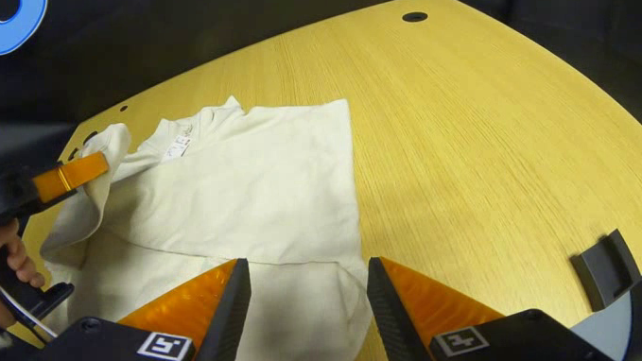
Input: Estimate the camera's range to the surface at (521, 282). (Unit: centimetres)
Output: About 20.8 cm from the camera.
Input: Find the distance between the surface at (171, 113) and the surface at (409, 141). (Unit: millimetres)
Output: I get 476 mm.
